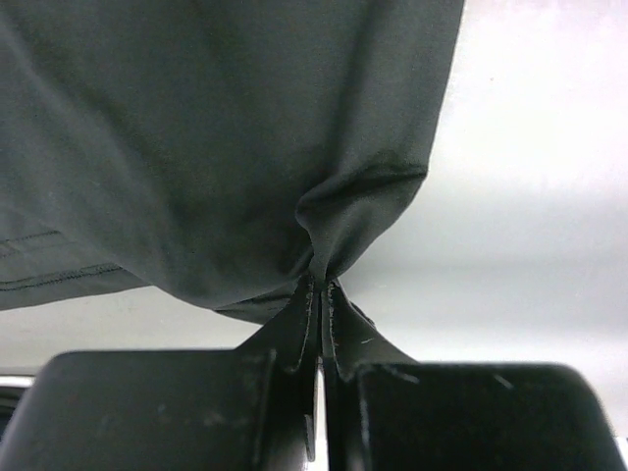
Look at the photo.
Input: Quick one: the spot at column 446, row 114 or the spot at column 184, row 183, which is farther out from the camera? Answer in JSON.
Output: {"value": "spot at column 184, row 183"}
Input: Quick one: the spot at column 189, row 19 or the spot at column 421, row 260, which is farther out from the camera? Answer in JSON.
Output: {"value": "spot at column 421, row 260"}
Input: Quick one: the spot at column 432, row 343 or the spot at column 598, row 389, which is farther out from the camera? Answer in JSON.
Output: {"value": "spot at column 598, row 389"}
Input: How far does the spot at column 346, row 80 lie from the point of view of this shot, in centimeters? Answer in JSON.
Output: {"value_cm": 11.7}
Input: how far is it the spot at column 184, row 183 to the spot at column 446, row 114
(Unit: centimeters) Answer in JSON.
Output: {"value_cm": 9.8}
